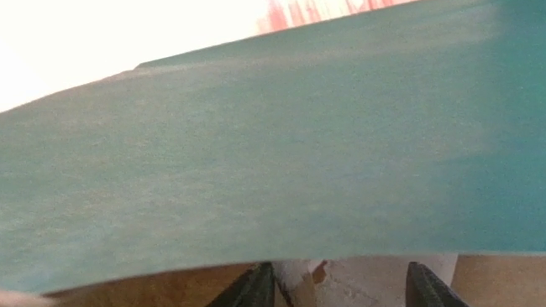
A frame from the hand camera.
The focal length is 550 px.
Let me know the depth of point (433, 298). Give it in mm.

about 108 mm

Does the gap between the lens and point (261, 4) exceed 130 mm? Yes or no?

yes

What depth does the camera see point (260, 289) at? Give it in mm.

about 121 mm

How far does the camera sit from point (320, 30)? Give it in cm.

about 31.4 cm

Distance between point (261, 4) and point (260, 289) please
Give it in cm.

about 24.2 cm

